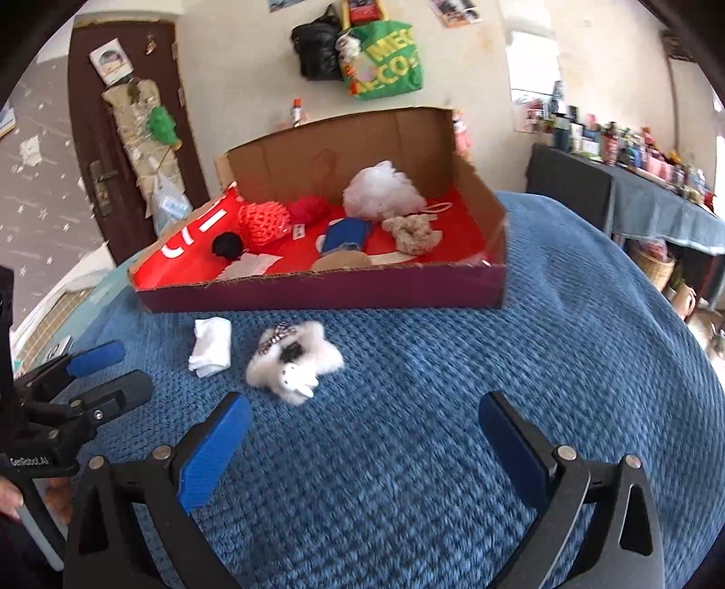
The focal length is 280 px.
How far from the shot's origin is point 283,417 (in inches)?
5.61

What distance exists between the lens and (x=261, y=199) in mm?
417

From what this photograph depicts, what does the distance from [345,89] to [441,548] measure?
1.475 m

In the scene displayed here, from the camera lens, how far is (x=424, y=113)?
29.5 cm

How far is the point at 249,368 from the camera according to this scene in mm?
163

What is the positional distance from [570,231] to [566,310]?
6.69 inches

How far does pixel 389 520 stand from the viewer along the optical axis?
93 millimetres

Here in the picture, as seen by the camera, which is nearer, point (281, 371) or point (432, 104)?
point (281, 371)

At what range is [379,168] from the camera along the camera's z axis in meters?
0.293

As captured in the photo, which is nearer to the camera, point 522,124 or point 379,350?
point 379,350

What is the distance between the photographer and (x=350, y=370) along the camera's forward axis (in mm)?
163

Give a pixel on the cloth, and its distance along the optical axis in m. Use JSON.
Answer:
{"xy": [211, 345], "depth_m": 0.180}

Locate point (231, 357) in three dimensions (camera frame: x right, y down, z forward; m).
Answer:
(-0.097, 0.031, 0.188)

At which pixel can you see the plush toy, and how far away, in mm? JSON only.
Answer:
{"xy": [295, 368], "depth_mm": 149}

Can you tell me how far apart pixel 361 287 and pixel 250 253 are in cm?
18.3

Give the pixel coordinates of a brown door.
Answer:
(92,113)

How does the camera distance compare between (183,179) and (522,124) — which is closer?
(522,124)

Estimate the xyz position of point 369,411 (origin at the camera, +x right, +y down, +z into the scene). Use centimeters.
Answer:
(0.3, 5.1, 14.0)

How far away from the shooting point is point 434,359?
0.519ft

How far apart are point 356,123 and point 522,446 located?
1.317 ft
